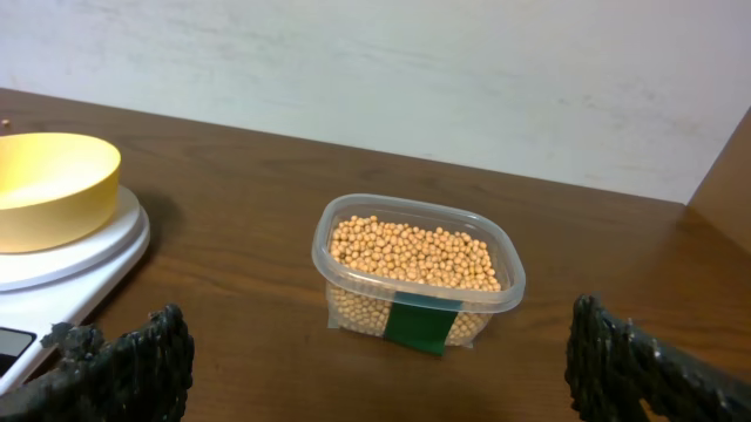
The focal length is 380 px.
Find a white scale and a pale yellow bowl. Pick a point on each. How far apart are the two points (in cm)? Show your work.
White scale: at (59, 280), depth ≈ 27.0 cm
Pale yellow bowl: at (59, 165), depth ≈ 31.7 cm
Gap across the image ≈ 9.6 cm
Depth gap = 31.7 - 27.0 = 4.7 cm
Total distance = sqrt(gap across the image^2 + depth gap^2) = sqrt(9.6^2 + 4.7^2) = 10.7 cm
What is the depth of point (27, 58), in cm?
55.3
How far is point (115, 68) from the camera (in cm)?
55.8
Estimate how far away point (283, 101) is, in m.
0.581
